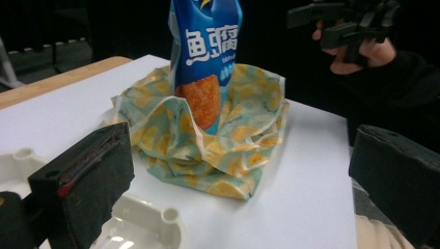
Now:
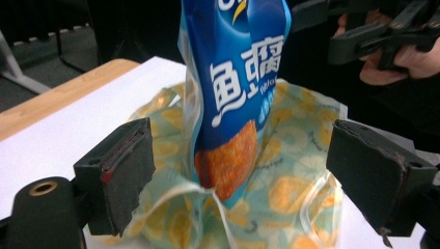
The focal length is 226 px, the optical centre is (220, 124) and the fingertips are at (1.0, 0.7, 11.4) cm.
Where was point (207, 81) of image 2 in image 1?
[184, 37]
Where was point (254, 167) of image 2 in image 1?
[221, 124]
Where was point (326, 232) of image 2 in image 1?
[266, 157]
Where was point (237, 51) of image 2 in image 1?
[203, 26]
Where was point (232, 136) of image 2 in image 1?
[200, 78]
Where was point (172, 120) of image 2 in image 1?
[162, 90]
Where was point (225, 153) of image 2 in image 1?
[195, 89]
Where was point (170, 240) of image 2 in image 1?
[157, 151]
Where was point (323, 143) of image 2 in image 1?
[271, 107]
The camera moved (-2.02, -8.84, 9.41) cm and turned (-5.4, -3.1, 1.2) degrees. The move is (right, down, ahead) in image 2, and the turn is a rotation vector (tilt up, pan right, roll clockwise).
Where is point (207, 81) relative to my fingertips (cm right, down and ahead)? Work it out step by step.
In image 1: (184, 37)
Lens distortion: small
With the camera's turn undone = (184, 37) rotated by (5.4, 3.1, -1.2) degrees = (193, 13)
Parallax in y = 13 - 81 = -68 px
Pixels from centre = 13 - 124 = -111 px
Depth = (focal length * move down - pixels from centre * move ahead) / parallax = (226 * (-8.84) - (-111) * 9.41) / (-68) = (-1997.84 - (-1044.51)) / (-68) = -953.33 / (-68) = 14.0 cm
Right of the camera = (x - centre x) * depth / focal length = (207 - 220) * 14.0 / 226 = -0.8 cm
Down from the camera = (y - centre y) * depth / focal length = (81 - 124) * 14.0 / 226 = -2.7 cm
Offset = (right, down, depth) - fingertips = (-0.8, -2.7, 14.0) - (1.0, 0.7, 11.4) = (-1.8, -3.4, 2.6) cm
Between the fingers? no
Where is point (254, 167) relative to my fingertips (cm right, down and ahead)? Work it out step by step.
In image 1: (221, 124)
Lens distortion: small
With the camera's turn undone = (221, 124) rotated by (5.4, 3.1, -1.2) degrees = (233, 102)
Parallax in y = 102 - 167 = -65 px
Pixels from centre = 102 - 124 = -22 px
Depth = (focal length * move down - pixels from centre * move ahead) / parallax = (226 * (-8.84) - (-22) * 9.41) / (-65) = (-1997.84 - (-207.02)) / (-65) = -1790.82 / (-65) = 27.6 cm
Right of the camera = (x - centre x) * depth / focal length = (254 - 220) * 27.6 / 226 = 4.2 cm
Down from the camera = (y - centre y) * depth / focal length = (167 - 124) * 27.6 / 226 = 5.3 cm
Offset = (right, down, depth) - fingertips = (4.2, 5.3, 27.6) - (1.0, 0.7, 11.4) = (3.2, 4.6, 16.2) cm
Between the fingers? no
